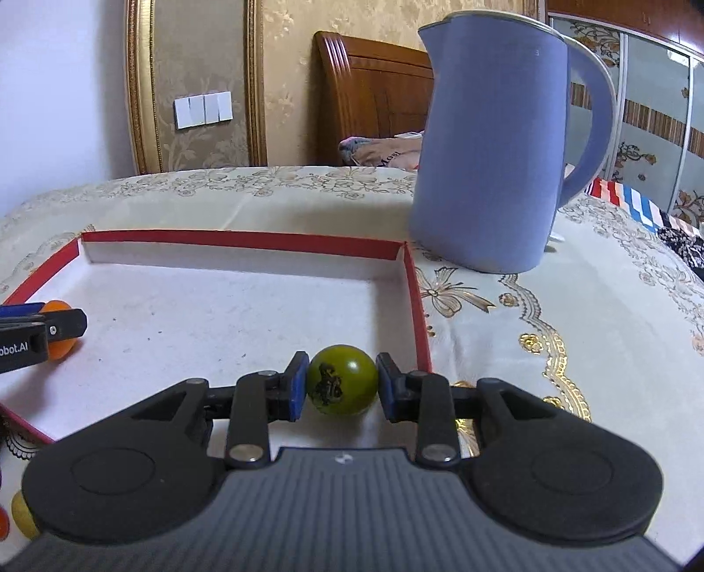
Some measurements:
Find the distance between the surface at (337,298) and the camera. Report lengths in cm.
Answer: 23.3 cm.
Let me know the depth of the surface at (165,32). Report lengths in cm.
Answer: 60.5 cm.
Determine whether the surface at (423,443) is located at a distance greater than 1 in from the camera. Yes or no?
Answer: Yes.
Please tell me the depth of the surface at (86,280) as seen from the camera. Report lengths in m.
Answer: 0.246 m.
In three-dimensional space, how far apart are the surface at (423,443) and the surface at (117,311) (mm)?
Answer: 247 mm.
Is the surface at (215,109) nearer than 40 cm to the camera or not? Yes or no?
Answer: No.
